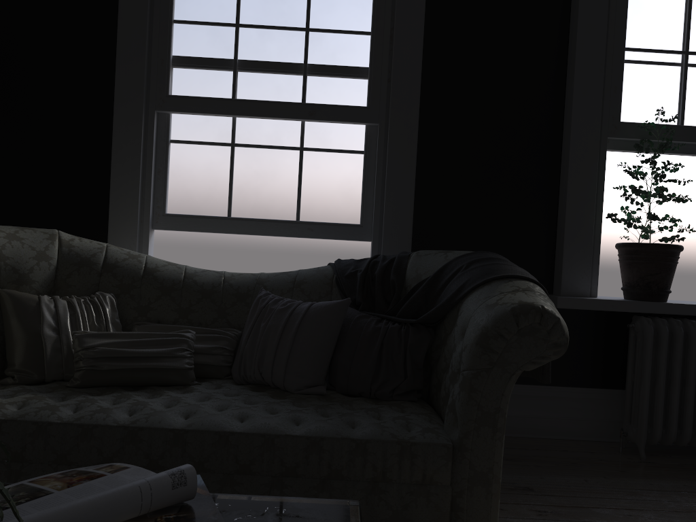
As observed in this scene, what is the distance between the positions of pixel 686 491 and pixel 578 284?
4.13 ft

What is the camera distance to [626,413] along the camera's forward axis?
3.66 meters

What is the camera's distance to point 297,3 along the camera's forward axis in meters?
3.69

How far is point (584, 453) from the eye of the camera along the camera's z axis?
354 centimetres

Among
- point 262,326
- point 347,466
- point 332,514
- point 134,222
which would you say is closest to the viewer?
point 332,514

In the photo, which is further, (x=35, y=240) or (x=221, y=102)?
(x=221, y=102)

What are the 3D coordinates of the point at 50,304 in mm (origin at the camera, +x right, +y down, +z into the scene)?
(-1367, 146, 2770)

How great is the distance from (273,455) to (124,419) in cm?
57

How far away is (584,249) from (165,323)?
98.1 inches

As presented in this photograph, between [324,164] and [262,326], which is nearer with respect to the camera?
[262,326]

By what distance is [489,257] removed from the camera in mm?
2722

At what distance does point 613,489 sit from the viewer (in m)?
2.98

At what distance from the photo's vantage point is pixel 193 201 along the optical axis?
3.76 meters

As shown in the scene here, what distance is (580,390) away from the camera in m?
3.85

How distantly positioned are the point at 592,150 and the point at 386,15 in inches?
59.1

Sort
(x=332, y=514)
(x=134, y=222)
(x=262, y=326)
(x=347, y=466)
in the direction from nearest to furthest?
(x=332, y=514), (x=347, y=466), (x=262, y=326), (x=134, y=222)

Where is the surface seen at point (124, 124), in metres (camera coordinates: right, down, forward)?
(-1.35, -0.90, 3.63)

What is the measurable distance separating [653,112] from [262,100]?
241 centimetres

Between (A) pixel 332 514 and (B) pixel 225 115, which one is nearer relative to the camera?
(A) pixel 332 514

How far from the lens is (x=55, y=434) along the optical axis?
2159 mm

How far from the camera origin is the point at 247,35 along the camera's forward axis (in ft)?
12.1

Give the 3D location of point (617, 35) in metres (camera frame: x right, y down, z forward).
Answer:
(1.65, -1.45, 3.69)

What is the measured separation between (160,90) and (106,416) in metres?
2.19
